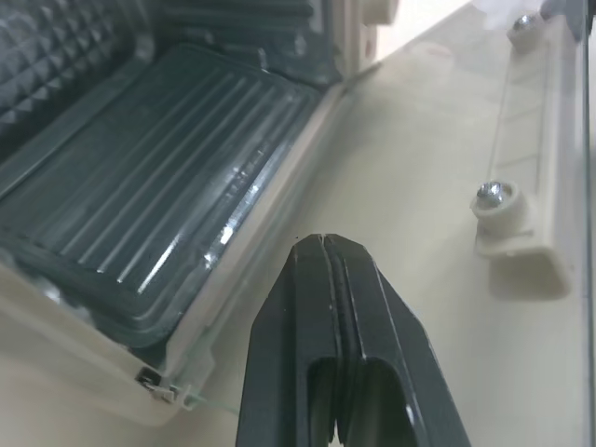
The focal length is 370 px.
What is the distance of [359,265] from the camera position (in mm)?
76

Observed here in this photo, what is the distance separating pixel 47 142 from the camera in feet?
0.87

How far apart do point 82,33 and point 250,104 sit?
148 mm

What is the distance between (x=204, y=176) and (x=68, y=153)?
0.353 ft

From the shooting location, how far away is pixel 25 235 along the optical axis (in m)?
0.23

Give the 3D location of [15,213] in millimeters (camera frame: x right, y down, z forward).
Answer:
(-182, -7, 234)

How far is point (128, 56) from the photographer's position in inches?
12.60

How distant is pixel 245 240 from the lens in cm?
20.3

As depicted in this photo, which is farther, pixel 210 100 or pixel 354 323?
pixel 210 100

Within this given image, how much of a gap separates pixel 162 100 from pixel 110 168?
2.98 inches

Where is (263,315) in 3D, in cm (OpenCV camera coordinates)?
(-0.7, 1.7, 6.9)

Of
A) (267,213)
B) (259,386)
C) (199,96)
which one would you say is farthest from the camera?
(199,96)

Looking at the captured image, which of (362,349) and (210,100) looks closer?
(362,349)

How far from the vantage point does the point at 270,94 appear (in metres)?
0.30

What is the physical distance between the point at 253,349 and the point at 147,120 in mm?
264

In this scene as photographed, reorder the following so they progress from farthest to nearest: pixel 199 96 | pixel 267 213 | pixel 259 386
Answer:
1. pixel 199 96
2. pixel 267 213
3. pixel 259 386

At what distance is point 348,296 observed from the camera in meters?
0.07

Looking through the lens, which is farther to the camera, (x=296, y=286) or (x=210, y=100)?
(x=210, y=100)

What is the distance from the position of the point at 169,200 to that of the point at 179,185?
1.3cm

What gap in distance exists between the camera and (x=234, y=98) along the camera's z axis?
0.972 ft

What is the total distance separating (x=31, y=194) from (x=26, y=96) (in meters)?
0.09

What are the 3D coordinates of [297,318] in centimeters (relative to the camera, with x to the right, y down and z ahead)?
(0.0, 1.6, 6.3)

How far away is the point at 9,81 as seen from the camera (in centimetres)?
26.7
